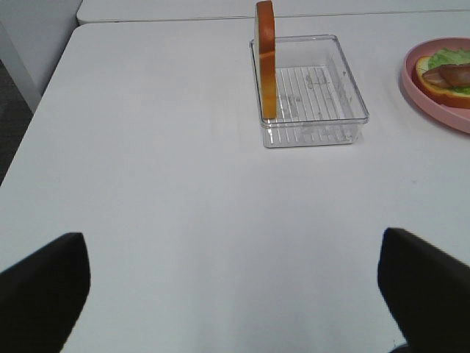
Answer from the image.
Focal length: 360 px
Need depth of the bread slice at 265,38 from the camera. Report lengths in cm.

43.5 cm

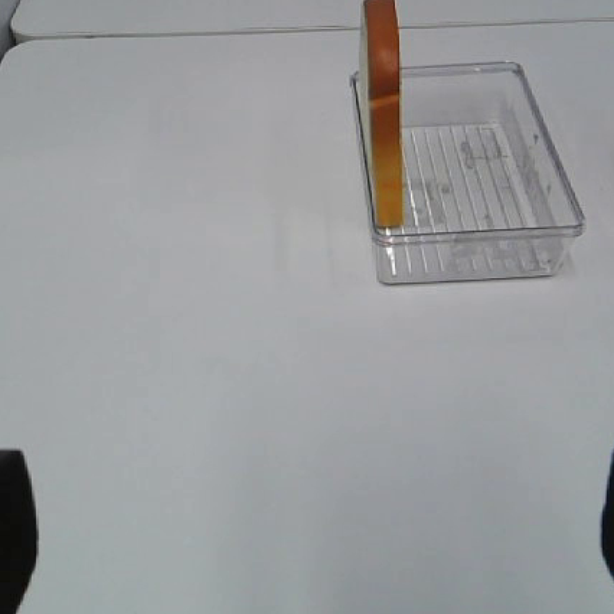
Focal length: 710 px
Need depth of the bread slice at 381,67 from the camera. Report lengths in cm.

43.5 cm

